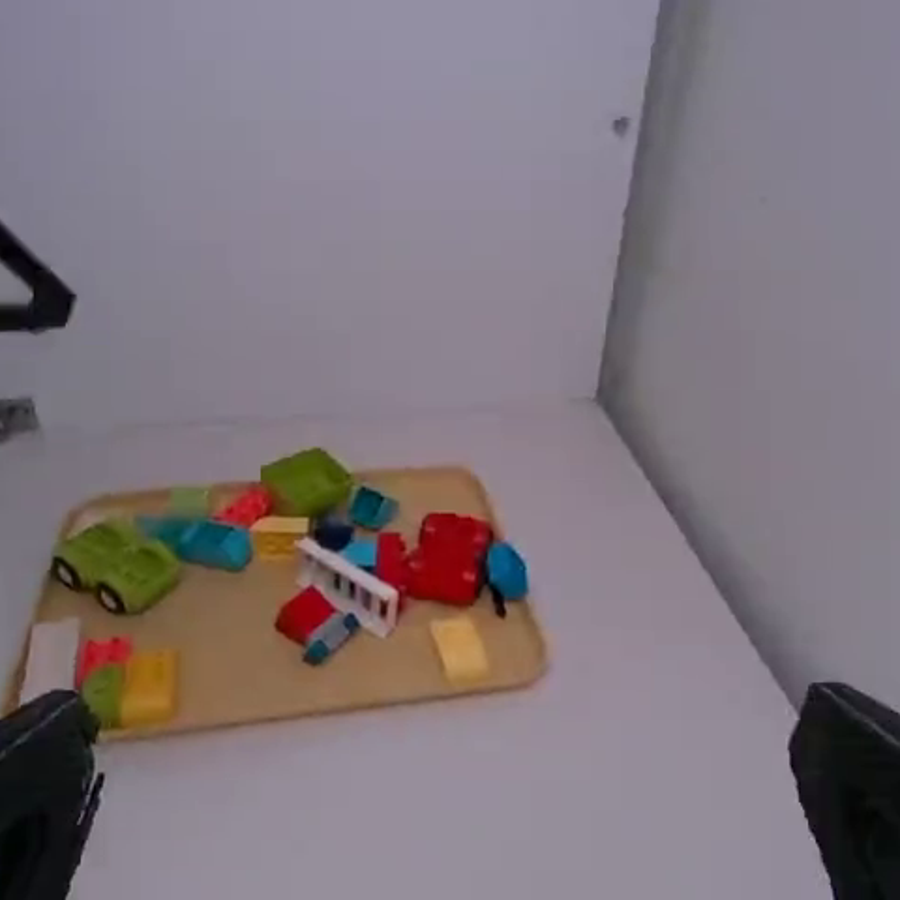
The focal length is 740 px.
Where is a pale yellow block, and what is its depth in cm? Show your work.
Pixel: (276, 533)
Edges: (252, 538), (302, 538)
Size in pixels = 302 − 252 = 50 px
True size ≈ 4.3 cm
Distance from the camera = focal length × true size ÷ size in pixels = 740 × 4.3 ÷ 50 = 63.6 cm
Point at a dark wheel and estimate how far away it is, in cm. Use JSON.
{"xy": [109, 599], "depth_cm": 56.9}
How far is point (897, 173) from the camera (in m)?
0.439
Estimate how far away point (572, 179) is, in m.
0.734
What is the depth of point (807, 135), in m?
0.515
